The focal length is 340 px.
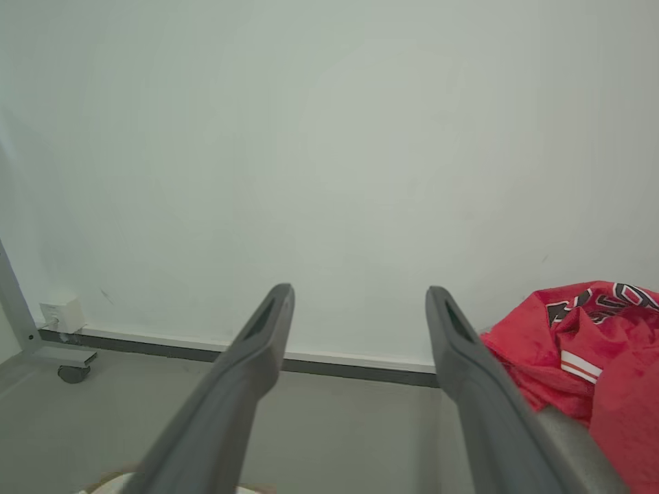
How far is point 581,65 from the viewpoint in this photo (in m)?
0.506

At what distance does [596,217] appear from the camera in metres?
0.568

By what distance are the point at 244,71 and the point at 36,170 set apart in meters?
0.591

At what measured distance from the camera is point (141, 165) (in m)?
0.773

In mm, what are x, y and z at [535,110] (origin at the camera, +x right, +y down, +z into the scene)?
(345, -230, 544)

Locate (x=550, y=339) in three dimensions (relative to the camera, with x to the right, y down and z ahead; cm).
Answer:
(22.4, 9.3, 31.3)

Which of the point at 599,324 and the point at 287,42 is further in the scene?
the point at 287,42

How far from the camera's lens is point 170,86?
699 millimetres

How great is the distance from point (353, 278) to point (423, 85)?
395mm

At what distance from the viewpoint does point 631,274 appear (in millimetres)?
577

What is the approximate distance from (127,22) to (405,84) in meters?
0.533

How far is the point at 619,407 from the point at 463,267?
18.38 inches

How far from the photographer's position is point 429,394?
75.0 centimetres

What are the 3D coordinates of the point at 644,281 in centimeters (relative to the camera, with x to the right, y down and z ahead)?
(60.6, 6.4, 57.3)

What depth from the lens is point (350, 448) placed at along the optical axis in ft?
2.090

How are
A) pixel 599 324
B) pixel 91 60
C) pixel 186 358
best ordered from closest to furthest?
pixel 599 324 → pixel 91 60 → pixel 186 358

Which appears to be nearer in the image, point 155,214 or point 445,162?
point 445,162

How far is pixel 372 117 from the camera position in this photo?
62.0cm

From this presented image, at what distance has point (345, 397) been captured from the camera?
76.7 cm

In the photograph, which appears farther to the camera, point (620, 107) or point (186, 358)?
point (186, 358)

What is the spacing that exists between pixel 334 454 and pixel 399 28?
776mm

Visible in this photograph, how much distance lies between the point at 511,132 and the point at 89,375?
1.122 m

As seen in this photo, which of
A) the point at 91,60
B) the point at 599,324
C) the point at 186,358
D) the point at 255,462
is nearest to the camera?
the point at 599,324
